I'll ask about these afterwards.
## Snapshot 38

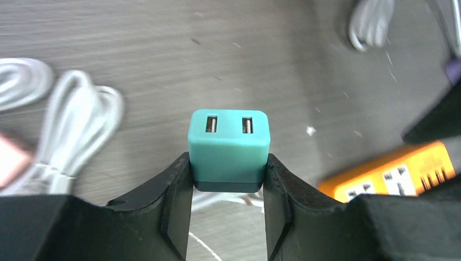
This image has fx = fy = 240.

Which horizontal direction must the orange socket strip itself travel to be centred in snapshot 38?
left
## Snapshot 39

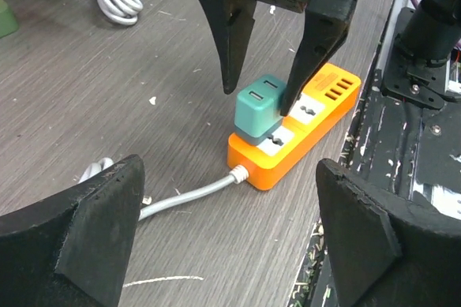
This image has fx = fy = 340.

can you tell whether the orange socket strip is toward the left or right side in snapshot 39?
right
